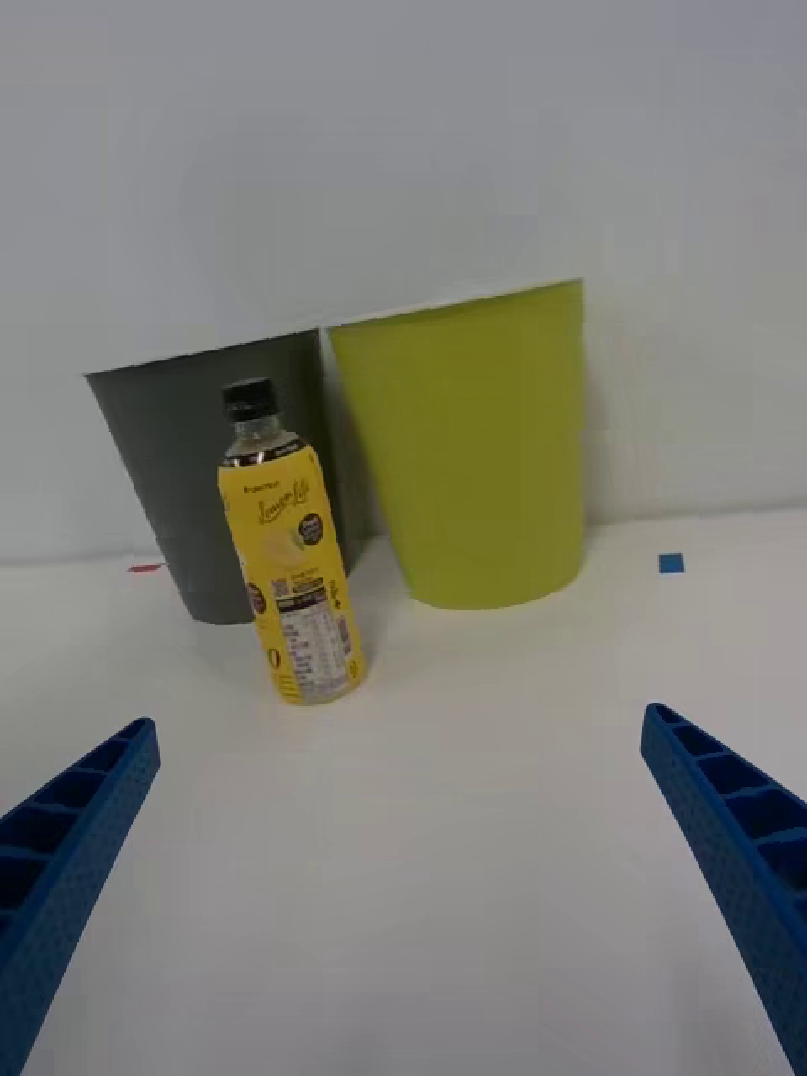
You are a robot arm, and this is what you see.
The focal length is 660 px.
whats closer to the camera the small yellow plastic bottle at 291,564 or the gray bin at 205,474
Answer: small yellow plastic bottle
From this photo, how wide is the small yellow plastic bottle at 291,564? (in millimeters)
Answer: 60
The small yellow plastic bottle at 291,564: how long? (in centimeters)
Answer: 18.7
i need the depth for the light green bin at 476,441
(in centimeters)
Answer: 46.0
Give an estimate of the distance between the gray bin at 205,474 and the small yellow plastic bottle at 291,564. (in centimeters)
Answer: 15.7
